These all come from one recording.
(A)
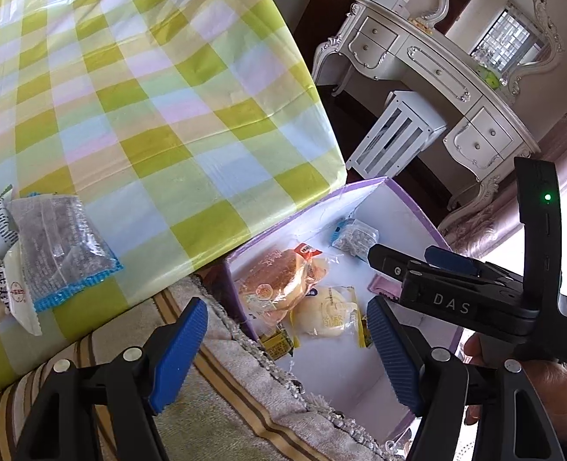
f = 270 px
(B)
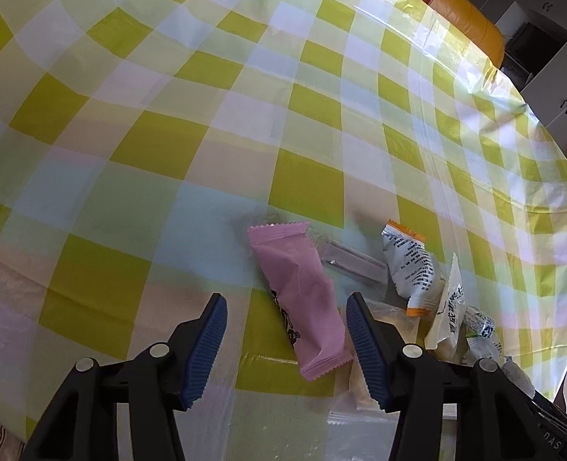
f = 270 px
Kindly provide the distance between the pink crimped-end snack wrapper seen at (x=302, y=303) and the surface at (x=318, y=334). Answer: 18 millimeters
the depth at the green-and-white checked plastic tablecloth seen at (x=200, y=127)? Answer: 184 millimeters
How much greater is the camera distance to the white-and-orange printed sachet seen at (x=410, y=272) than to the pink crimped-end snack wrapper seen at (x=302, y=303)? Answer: 26 millimeters
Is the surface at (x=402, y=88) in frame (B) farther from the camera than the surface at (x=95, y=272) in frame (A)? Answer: yes
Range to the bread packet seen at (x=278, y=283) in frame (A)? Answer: 289 millimeters
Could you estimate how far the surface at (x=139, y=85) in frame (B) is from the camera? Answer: 182 millimeters
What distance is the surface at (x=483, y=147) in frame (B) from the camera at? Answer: 357 millimeters
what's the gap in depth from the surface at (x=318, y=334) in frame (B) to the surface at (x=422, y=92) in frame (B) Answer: 220 millimeters
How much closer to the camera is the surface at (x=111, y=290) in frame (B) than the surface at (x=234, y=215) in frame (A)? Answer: 104 millimeters
